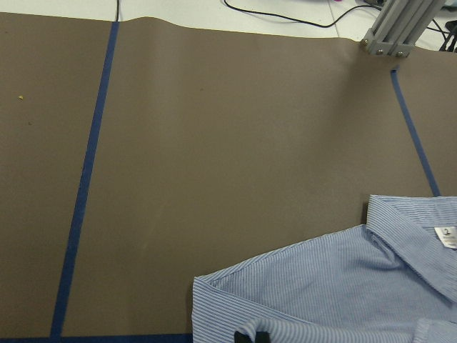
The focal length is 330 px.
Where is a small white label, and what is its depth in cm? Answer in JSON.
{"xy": [446, 234], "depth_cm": 36.4}
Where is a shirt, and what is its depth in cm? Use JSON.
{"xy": [376, 281], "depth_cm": 32.9}
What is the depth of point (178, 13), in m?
0.650
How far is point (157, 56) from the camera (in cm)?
44.0
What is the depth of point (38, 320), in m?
0.277
